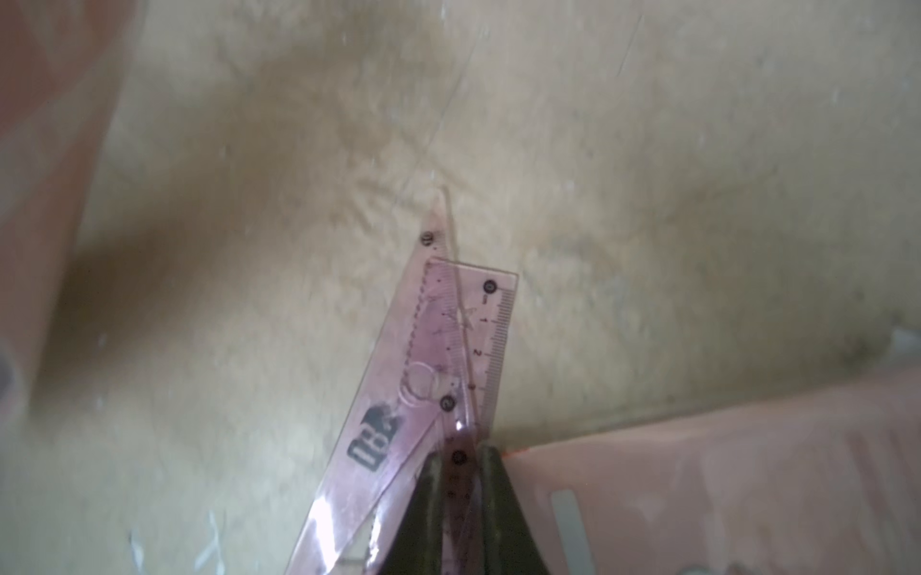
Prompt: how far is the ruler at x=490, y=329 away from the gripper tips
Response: Distance is 4.0 centimeters.

